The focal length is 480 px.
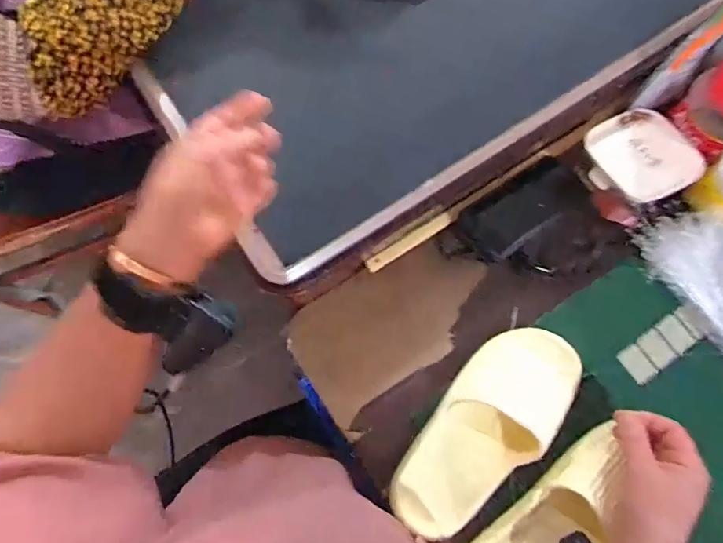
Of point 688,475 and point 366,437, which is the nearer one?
point 688,475

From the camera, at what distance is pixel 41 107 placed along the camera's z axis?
0.456 meters

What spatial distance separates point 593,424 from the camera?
52.3 centimetres

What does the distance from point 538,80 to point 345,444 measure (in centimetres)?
51.2

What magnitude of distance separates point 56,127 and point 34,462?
58.1 centimetres

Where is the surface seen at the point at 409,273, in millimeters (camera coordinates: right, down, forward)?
(55, 2, 557)

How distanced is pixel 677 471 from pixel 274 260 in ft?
1.303

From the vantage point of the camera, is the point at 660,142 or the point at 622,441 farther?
the point at 660,142

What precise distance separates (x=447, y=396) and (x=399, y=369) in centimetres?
5.9

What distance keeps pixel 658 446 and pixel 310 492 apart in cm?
31.6

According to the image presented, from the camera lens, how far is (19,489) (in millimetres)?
307

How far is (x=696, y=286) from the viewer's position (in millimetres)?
558

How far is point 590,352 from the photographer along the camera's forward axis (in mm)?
546

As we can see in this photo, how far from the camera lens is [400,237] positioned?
0.566 meters

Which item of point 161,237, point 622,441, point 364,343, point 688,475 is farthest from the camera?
point 364,343

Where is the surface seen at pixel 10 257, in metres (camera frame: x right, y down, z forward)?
(-0.653, -0.026, 0.879)

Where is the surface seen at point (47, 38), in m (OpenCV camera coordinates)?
(-0.292, -0.216, 0.436)

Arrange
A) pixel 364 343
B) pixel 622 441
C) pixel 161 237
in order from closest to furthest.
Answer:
pixel 161 237, pixel 622 441, pixel 364 343

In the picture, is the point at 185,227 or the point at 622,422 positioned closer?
the point at 185,227

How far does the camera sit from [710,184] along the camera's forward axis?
1.862 ft

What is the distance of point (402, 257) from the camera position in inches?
22.13

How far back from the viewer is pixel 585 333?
54.9 cm

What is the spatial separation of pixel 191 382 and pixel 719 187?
112.5cm
